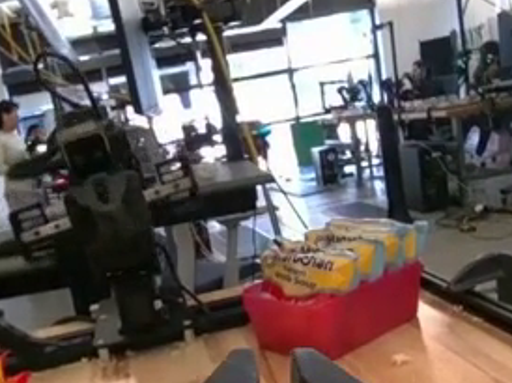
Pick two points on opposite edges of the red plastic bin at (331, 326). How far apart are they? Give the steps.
Real size ≈ 19.0 cm
Edge pixels: (252, 326), (417, 304)
Size in the image = √((417 - 252)² + (326 - 304)²) = 166 px
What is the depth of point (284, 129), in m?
5.426
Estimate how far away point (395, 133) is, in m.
5.041
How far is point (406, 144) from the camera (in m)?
5.124
